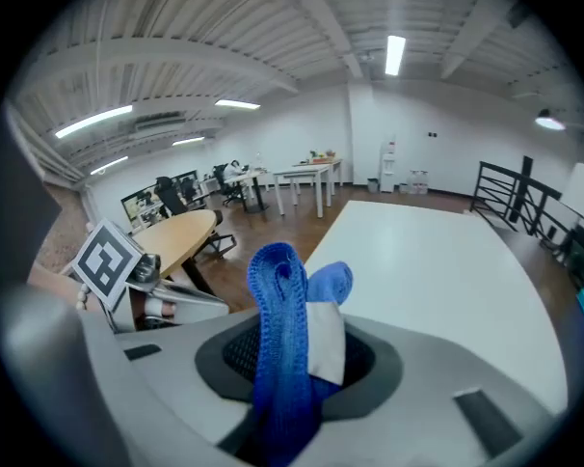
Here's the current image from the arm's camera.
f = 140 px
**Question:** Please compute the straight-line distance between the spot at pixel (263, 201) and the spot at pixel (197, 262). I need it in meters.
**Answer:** distance from the spot at pixel (263, 201) to the spot at pixel (197, 262) is roughly 2.27 m

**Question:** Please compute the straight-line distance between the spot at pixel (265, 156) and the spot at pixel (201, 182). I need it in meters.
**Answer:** distance from the spot at pixel (265, 156) to the spot at pixel (201, 182) is roughly 3.55 m

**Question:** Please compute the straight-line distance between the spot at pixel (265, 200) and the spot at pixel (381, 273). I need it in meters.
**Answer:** distance from the spot at pixel (265, 200) to the spot at pixel (381, 273) is roughly 3.57 m

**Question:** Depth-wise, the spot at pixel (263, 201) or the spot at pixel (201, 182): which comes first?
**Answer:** Comparing the spot at pixel (263, 201) and the spot at pixel (201, 182), the smaller distance from the camera belongs to the spot at pixel (263, 201).

